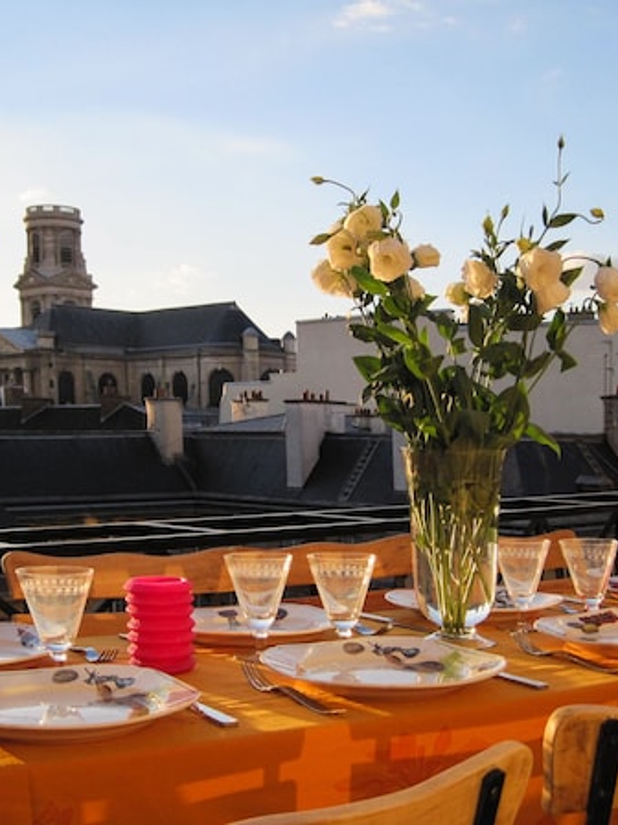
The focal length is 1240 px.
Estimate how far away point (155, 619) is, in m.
2.223
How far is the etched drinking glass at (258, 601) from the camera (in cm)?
240.6
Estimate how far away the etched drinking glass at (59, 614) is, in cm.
216.8
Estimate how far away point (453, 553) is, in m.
2.463
